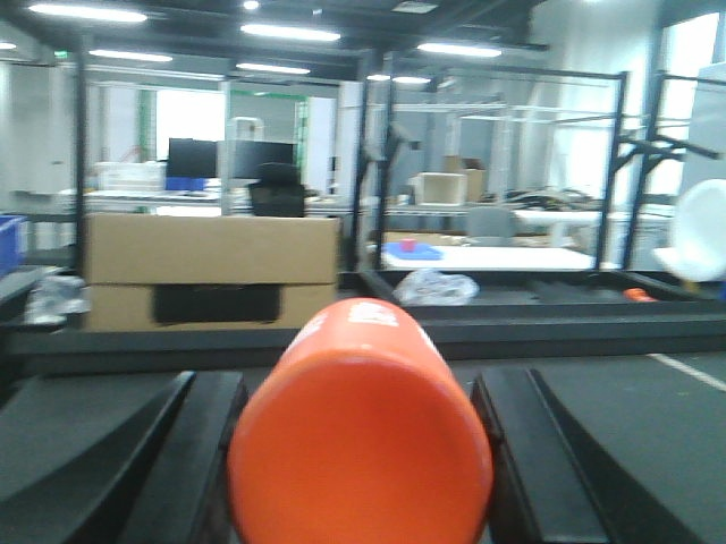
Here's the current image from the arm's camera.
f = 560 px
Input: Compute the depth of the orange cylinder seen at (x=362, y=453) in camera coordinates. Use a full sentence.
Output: The camera is separated from the orange cylinder seen at (x=362, y=453) by 10 cm.
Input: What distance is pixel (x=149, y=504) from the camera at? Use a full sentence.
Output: The depth of pixel (x=149, y=504) is 8 cm.
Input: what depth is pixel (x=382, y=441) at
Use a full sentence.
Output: The distance between the lens and pixel (x=382, y=441) is 9 cm.
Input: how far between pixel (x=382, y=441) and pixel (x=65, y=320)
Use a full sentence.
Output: The vector from pixel (x=382, y=441) to pixel (x=65, y=320) has a length of 117 cm.
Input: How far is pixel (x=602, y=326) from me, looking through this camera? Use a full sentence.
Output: The estimated depth of pixel (x=602, y=326) from the camera is 120 cm.
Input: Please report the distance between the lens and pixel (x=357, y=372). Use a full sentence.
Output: The z-distance from the camera to pixel (x=357, y=372) is 10 cm.
